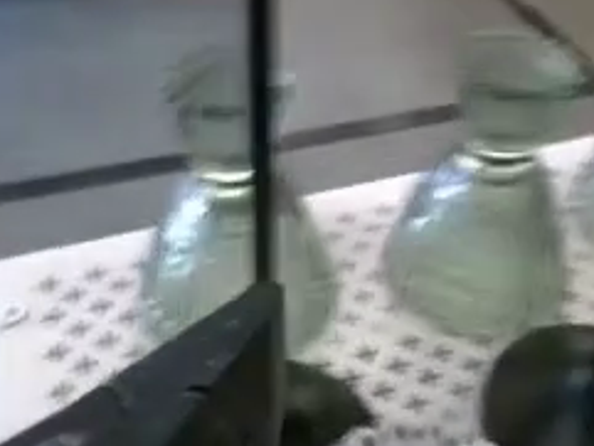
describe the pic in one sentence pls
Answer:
A blurry close-up shows pale green transparent vessels with narrow necks on a white surface patterned with small dark crosses, with dark gripper parts in the foreground.
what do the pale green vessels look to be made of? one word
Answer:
Glass
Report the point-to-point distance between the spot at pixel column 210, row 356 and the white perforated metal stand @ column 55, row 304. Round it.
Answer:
around 22 centimeters
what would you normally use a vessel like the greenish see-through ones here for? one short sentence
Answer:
A vessel like that is normally used to hold liquids or small items such as flowers.
